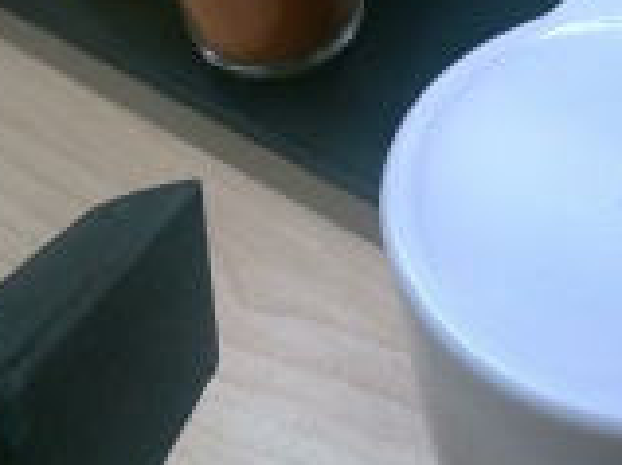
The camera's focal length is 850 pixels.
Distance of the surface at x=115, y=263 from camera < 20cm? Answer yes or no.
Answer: yes
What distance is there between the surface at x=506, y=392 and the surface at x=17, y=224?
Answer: 24.3cm
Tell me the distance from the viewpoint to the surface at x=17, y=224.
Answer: 29.5cm
